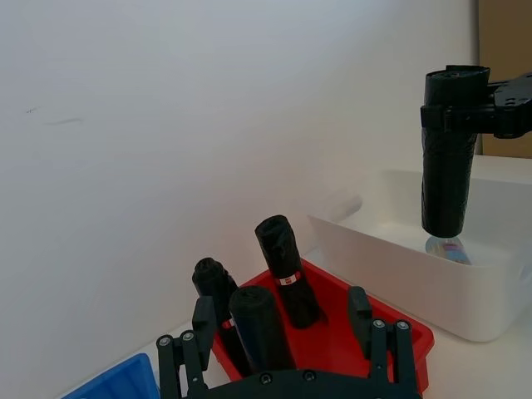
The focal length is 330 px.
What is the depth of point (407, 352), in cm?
14.7
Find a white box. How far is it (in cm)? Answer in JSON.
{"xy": [371, 237], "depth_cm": 41.4}
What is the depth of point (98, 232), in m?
0.454
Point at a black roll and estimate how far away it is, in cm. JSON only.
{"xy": [274, 233], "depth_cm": 39.2}
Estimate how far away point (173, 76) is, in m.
0.465
